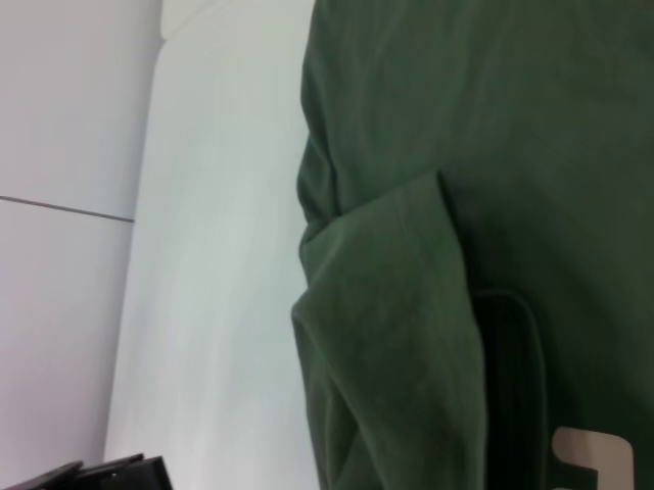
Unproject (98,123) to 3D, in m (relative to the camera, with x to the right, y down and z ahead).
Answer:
(-0.259, -0.138, 0.688)

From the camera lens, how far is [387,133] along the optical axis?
0.31 metres

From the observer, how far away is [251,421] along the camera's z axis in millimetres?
409

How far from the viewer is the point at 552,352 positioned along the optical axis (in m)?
0.21

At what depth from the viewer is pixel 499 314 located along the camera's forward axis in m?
0.23

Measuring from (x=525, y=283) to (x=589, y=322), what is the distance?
0.03 metres

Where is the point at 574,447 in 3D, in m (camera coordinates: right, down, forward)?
(0.079, 0.065, 0.203)

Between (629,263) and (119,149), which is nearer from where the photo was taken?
(629,263)

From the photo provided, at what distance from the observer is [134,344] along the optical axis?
0.63 meters

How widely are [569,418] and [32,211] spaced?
0.60 m

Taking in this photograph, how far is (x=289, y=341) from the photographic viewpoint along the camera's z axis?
38.0 cm

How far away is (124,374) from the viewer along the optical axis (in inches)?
25.47

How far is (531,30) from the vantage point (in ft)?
0.82

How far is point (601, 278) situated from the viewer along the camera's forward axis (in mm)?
205

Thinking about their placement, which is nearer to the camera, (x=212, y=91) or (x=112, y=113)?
(x=212, y=91)

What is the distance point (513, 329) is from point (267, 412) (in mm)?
211

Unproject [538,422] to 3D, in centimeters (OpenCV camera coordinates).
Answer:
(7.0, 5.9, 21.2)

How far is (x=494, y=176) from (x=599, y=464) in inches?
4.43

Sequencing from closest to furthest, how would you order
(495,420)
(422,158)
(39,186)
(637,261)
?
(637,261) → (495,420) → (422,158) → (39,186)

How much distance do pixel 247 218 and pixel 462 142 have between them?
22.1 centimetres

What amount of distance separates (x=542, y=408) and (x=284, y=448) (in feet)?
0.66

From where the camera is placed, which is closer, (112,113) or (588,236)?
(588,236)

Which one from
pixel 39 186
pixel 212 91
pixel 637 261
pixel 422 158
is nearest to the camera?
pixel 637 261
